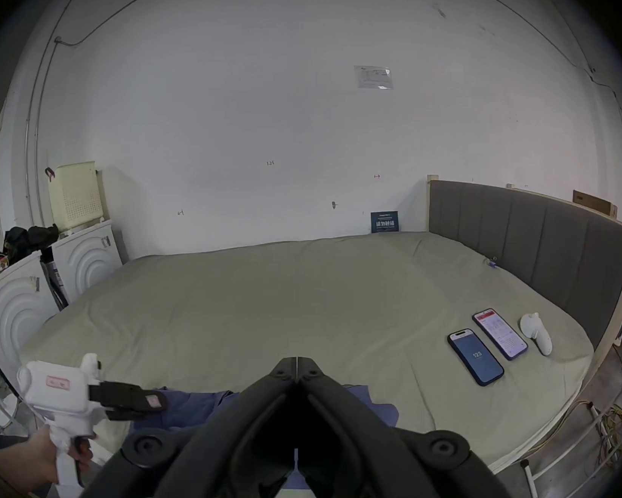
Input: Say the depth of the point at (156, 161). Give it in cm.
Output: It's about 109.6 centimetres away.
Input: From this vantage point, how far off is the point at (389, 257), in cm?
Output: It's 83.6 centimetres away.
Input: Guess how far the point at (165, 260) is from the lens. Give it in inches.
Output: 43.7 inches or so.
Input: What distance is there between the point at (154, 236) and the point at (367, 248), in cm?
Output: Close to 139.2 centimetres.
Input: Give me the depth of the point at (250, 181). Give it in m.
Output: Estimated at 1.180 metres.
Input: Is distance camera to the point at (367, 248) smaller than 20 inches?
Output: no
